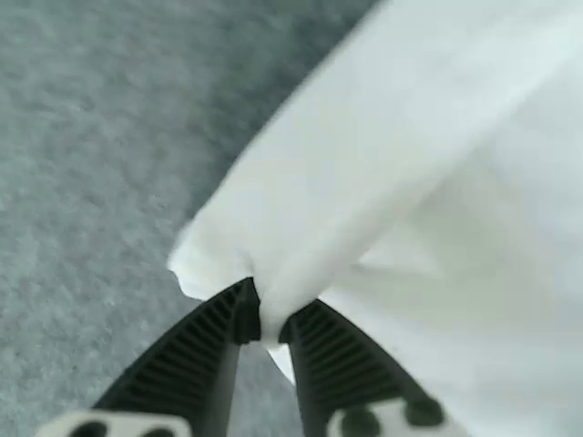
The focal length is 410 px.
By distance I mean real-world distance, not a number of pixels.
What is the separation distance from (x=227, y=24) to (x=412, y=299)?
12.8cm

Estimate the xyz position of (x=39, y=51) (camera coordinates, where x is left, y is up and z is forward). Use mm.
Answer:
(113, 76, 186)

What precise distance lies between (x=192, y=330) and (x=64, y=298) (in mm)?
131

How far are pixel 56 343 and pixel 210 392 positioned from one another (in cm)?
15.8

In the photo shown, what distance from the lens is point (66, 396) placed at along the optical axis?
0.213 metres

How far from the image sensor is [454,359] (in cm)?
15.1

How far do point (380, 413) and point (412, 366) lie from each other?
0.086 m

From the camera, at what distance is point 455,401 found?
0.153 meters

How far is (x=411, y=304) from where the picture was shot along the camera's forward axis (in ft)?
0.495

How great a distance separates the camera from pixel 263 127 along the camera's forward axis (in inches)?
6.52

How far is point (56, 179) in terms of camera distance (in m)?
0.193

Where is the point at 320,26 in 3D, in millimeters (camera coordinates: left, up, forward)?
(-11, 73, 155)

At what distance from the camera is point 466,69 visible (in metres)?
0.131

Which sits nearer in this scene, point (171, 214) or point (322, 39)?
point (322, 39)

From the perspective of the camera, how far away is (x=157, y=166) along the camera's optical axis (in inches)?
7.07

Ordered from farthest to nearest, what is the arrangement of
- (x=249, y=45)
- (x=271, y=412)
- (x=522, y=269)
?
(x=271, y=412) → (x=249, y=45) → (x=522, y=269)

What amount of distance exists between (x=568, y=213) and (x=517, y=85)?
45 millimetres

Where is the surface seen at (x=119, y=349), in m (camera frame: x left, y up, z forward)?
(0.082, -0.063, 0.200)

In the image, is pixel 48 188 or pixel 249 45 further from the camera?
pixel 48 188

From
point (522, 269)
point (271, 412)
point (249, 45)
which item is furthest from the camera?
point (271, 412)

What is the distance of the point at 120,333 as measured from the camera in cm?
19.8

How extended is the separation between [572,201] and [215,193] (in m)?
0.130
